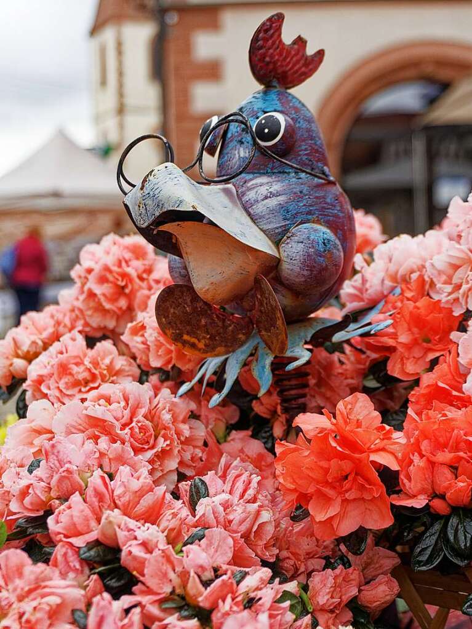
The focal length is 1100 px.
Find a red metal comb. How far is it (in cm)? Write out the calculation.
Location: (280, 56)
Endpoints: (253, 34), (308, 78)
Size in pixels = √((308 − 253)² + (78 − 34)²) = 70 px
Actual size ≈ 4.1 cm
Distance = focal length × actual size / size in pixels = 1100 × 4.1 / 70 = 64.4 cm
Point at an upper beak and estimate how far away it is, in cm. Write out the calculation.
Location: (193, 198)
Endpoints: (134, 187), (276, 248)
Size in pixels = √((276 − 134)² + (248 − 187)²) = 155 px
Actual size ≈ 7.8 cm
Distance = focal length × actual size / size in pixels = 1100 × 7.8 / 155 = 55.4 cm
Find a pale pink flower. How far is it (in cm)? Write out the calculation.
Location: (76, 371)
Endpoints: (26, 382), (133, 360)
Size in pixels = √((133 − 26)² + (382 − 360)²) = 109 px
Actual size ≈ 6.4 cm
Distance = focal length × actual size / size in pixels = 1100 × 6.4 / 109 = 64.6 cm
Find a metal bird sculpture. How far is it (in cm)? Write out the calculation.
Location: (250, 224)
Endpoints: (219, 400), (279, 13)
Size in pixels = √((279 − 219)² + (400 − 13)²) = 392 px
Actual size ≈ 21.4 cm
Distance = focal length × actual size / size in pixels = 1100 × 21.4 / 392 = 60.1 cm
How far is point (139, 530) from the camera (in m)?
0.49
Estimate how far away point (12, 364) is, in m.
0.70
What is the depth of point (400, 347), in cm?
61.9
